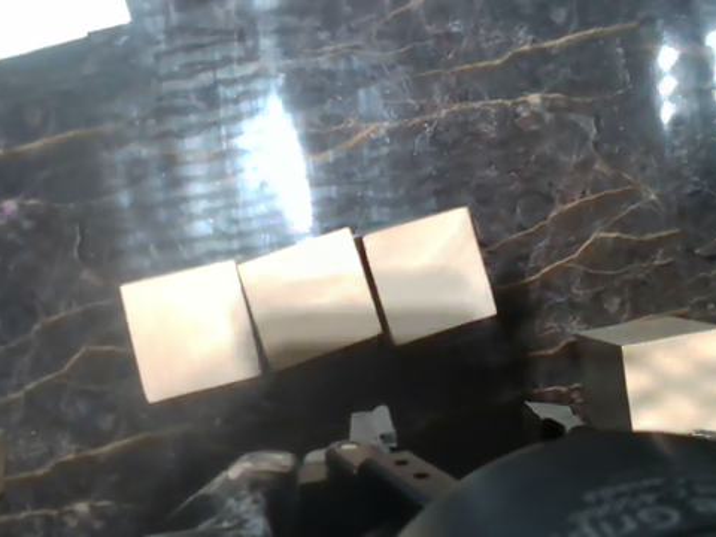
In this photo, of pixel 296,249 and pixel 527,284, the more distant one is pixel 527,284.
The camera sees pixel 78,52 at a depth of 12.3 inches.
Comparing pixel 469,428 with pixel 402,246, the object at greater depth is pixel 469,428.
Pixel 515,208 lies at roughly 13.4 inches from the camera.
